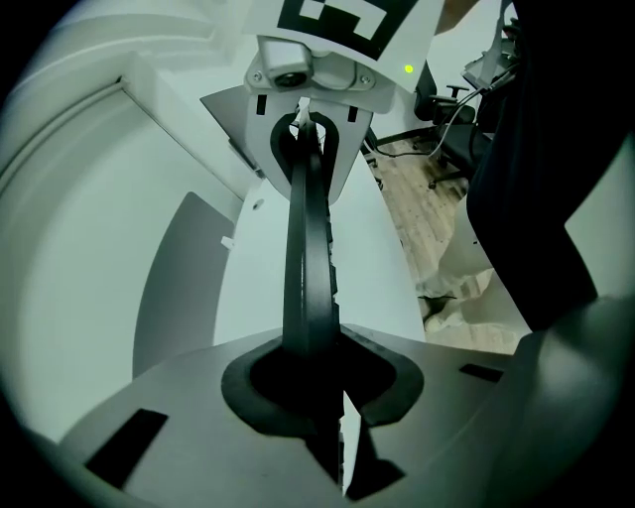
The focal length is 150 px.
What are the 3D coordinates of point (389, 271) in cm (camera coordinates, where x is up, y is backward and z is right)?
(-4.1, -30.4, 15.3)

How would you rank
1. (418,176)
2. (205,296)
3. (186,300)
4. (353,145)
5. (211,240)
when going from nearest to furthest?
(353,145), (186,300), (205,296), (211,240), (418,176)

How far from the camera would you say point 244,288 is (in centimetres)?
46.6

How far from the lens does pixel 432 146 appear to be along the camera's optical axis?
1.196 m

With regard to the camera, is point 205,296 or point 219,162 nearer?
point 205,296

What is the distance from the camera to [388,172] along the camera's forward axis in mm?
1352

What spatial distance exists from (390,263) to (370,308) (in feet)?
0.346

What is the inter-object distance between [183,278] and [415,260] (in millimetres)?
1310

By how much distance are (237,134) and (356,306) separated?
2.707 feet

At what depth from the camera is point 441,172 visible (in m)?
1.074

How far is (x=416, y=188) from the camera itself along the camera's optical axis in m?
1.155

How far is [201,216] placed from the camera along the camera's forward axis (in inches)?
19.31

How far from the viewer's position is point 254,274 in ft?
1.548

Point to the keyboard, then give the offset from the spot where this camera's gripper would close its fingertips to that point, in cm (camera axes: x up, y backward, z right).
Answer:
[308, 248], offset (5.6, 1.2, -1.5)

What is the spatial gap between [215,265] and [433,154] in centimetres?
196.2

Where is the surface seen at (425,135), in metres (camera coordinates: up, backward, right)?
(1.395, -1.288, 1.269)

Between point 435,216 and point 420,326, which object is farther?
point 435,216

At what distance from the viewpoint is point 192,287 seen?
1.344 ft
